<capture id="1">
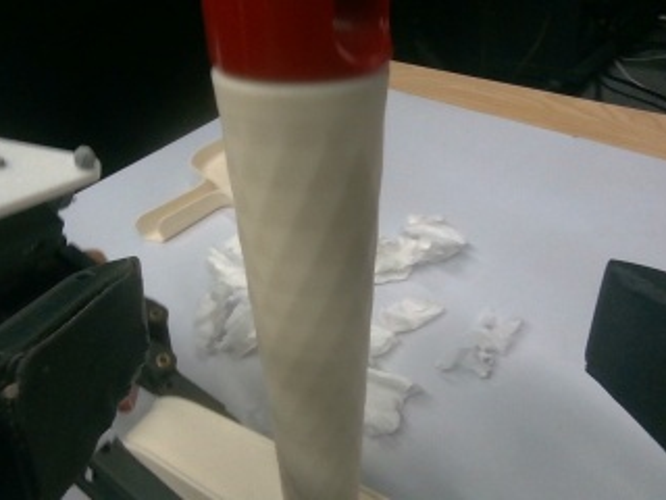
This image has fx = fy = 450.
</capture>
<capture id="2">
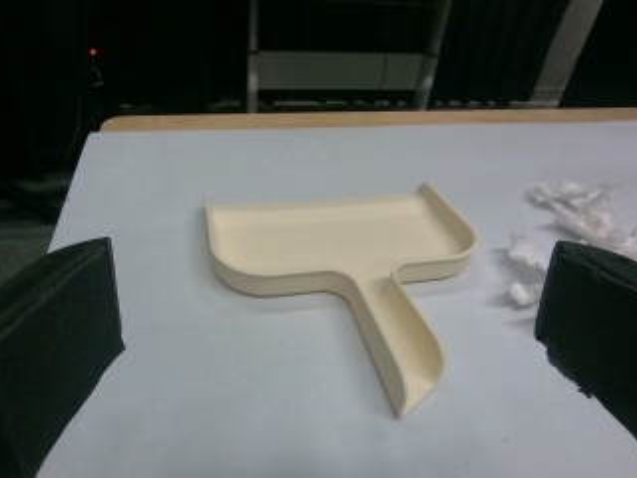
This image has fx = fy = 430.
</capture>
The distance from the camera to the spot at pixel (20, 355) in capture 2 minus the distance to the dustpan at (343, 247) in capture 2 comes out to -23.8 centimeters.
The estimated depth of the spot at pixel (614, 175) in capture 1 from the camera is 35.2 centimeters.
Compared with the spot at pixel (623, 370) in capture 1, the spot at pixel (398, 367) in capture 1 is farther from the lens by 19.2 centimeters.
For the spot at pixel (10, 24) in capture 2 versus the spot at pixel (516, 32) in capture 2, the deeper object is the spot at pixel (516, 32) in capture 2.
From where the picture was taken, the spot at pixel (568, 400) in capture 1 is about 23.6 centimeters away.
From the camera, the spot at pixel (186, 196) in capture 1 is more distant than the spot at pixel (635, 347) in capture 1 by 36.2 centimeters.
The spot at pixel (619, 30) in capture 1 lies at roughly 164.9 centimeters from the camera.
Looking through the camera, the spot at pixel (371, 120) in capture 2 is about 55.7 centimeters away.
